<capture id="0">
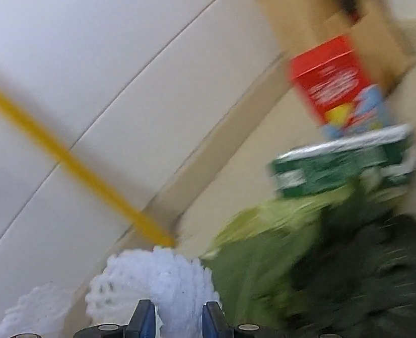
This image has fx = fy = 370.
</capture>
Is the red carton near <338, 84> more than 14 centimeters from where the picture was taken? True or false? true
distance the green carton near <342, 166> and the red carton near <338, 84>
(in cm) 7.7
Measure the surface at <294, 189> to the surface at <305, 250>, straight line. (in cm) 11.7
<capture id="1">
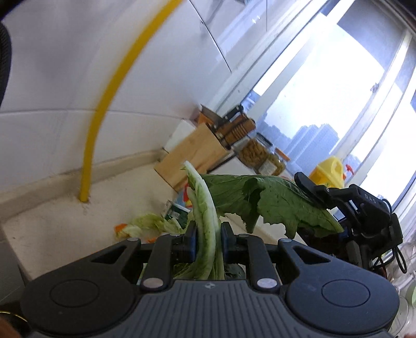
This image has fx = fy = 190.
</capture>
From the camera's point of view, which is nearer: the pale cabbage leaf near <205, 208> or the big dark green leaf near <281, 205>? pale cabbage leaf
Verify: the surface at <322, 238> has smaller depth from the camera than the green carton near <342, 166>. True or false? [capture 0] true
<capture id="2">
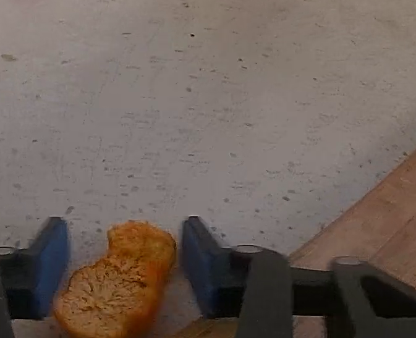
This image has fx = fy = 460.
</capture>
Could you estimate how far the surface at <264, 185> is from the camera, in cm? 18.4
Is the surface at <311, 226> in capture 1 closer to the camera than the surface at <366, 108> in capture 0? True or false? true
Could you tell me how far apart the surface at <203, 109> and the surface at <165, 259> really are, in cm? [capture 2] 9.0
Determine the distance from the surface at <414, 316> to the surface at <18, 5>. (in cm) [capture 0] 47.5
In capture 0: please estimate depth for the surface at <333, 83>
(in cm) 32.1
